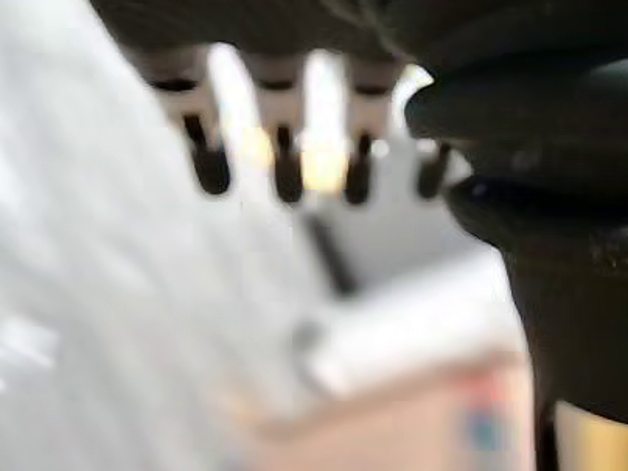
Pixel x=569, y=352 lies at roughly 7cm from the camera.
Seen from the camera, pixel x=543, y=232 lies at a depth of 6cm.
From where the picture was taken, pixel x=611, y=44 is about 5cm away.
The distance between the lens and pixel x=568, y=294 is 7cm.
